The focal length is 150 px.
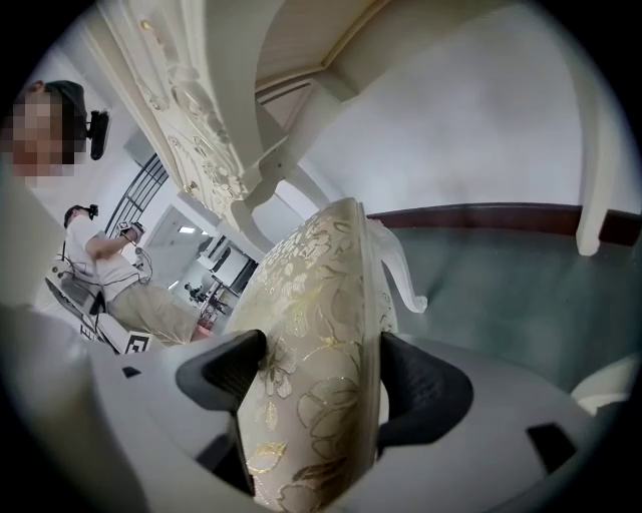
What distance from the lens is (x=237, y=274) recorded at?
2.457 m

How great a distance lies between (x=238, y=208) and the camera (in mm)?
312

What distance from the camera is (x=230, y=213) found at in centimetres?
30.5

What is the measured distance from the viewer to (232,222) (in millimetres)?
358

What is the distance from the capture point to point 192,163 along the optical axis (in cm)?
18.7

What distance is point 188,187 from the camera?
0.272m

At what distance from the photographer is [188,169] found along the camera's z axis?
0.215 meters
